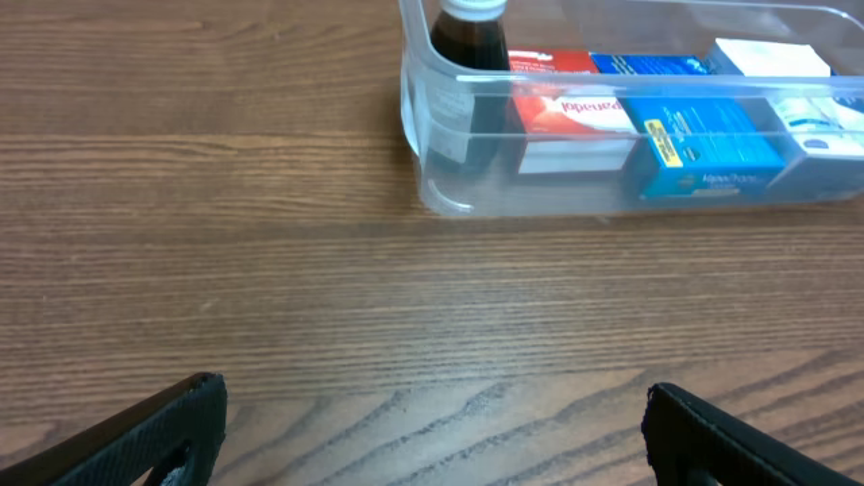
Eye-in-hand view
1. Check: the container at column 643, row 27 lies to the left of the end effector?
nope
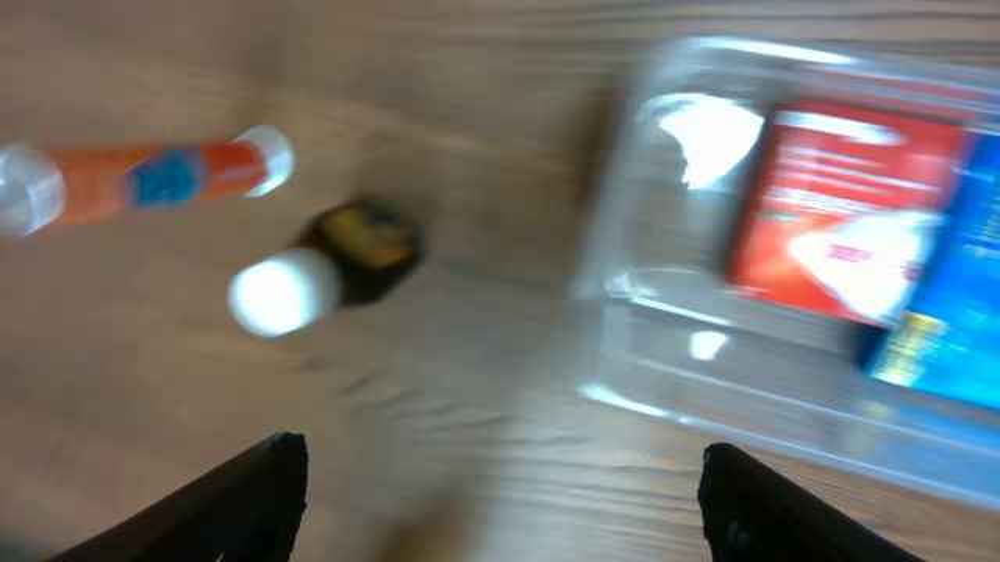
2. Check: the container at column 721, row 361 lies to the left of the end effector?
nope
